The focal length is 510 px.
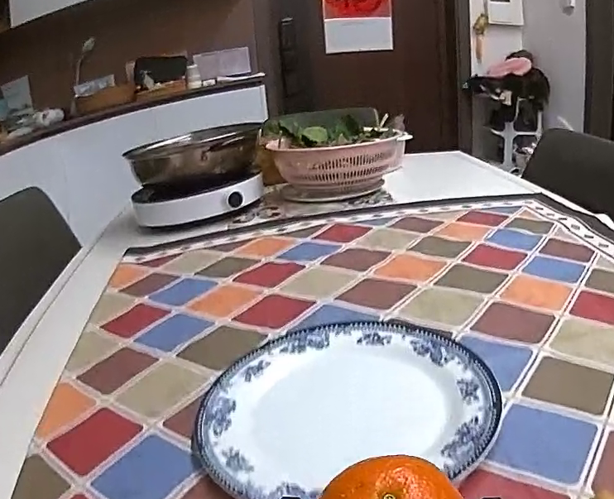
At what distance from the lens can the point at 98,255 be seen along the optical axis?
2.774ft

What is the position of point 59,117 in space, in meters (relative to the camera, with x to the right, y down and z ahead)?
(-1.094, -0.636, 2.027)

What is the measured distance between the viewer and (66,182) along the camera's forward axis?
1962mm

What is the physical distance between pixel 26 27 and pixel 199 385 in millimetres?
2107

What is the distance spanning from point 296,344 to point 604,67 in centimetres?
193.5

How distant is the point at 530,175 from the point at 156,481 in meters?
0.95

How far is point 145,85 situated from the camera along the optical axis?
205.1cm

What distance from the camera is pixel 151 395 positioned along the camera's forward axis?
1.359 feet

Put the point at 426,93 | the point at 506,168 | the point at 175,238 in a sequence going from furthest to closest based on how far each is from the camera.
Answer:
the point at 426,93 > the point at 506,168 > the point at 175,238

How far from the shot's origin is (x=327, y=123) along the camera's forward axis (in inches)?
41.25

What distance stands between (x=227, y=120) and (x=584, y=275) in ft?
5.59

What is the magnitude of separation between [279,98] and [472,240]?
72.78 inches

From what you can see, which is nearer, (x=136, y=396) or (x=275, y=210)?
(x=136, y=396)

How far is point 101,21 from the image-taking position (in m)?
2.02

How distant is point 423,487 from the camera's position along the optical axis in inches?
3.96

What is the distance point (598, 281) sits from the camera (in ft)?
1.67

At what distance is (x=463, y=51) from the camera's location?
7.495 feet

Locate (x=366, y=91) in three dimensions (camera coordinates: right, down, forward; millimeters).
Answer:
(268, -808, 2483)

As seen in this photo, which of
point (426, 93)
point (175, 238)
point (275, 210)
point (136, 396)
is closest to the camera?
point (136, 396)

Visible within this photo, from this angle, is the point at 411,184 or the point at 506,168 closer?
the point at 411,184

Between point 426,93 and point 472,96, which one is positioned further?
point 426,93

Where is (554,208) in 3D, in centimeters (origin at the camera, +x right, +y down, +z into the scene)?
(40.5, -8.5, 78.4)

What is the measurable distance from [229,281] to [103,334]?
0.549 ft
